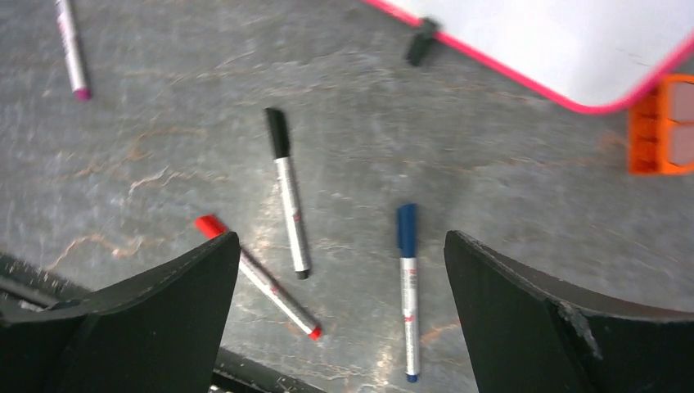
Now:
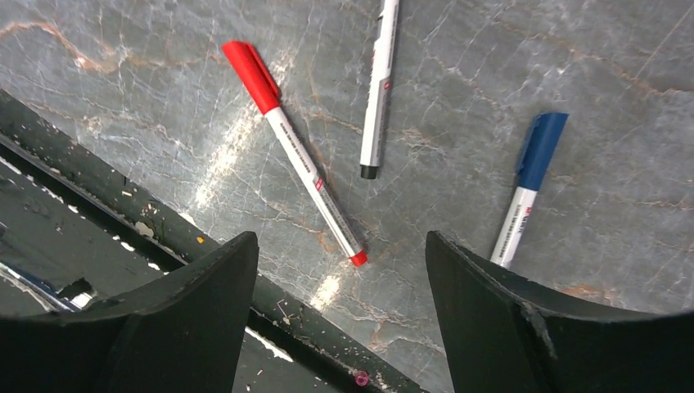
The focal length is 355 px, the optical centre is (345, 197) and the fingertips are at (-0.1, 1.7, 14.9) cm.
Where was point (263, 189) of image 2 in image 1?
[243, 302]
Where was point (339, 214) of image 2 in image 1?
[293, 307]
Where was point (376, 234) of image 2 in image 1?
[324, 313]
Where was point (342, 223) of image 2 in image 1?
[297, 313]
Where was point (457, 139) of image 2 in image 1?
[353, 236]
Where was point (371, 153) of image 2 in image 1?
[301, 262]
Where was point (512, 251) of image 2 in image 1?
[415, 302]
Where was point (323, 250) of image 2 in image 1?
[292, 334]
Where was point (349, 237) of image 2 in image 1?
[304, 321]
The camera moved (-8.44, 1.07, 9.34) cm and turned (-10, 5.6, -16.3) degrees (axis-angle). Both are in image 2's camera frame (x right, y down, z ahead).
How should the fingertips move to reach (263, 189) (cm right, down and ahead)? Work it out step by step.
Match in image 1: (243, 302)
Lens distortion: small
Without the rotation = (243, 302) rotated by (10, -5.6, 16.3) degrees = (191, 203)
Parallax in x = 191 − 263 = -72 px
Pixels from centre = 191 − 345 = -154 px
Depth = (focal length × move right − pixels from centre × move ahead) ÷ parallax = (355 × (-8.44) − (-154) × 9.34) ÷ (-72) = (-2996.2 − (-1438.36)) ÷ (-72) = -1557.84 ÷ (-72) = 21.6 cm
Right of the camera = (x − centre x) × depth ÷ focal length = (263 − 345) × 21.6 ÷ 355 = -5.0 cm
Down from the camera = (y − centre y) × depth ÷ focal length = (189 − 197) × 21.6 ÷ 355 = -0.5 cm
Offset = (right, down, depth) − fingertips = (-5.0, -0.5, 21.6) − (-0.1, 1.7, 14.9) = (-4.9, -2.2, 6.7) cm
Between the fingers? no
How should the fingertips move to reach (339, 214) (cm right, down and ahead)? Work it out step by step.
Match in image 1: (293, 307)
Lens distortion: small
Without the rotation = (293, 307) rotated by (10, -5.6, 16.3) degrees = (240, 221)
Parallax in x = 240 − 339 = -99 px
Pixels from centre = 240 − 345 = -105 px
Depth = (focal length × move right − pixels from centre × move ahead) ÷ parallax = (355 × (-8.44) − (-105) × 9.34) ÷ (-99) = (-2996.2 − (-980.7)) ÷ (-99) = -2015.5 ÷ (-99) = 20.4 cm
Right of the camera = (x − centre x) × depth ÷ focal length = (339 − 345) × 20.4 ÷ 355 = -0.3 cm
Down from the camera = (y − centre y) × depth ÷ focal length = (214 − 197) × 20.4 ÷ 355 = 1.0 cm
Offset = (right, down, depth) − fingertips = (-0.3, 1.0, 20.4) − (-0.1, 1.7, 14.9) = (-0.2, -0.7, 5.5) cm
Between the fingers? no
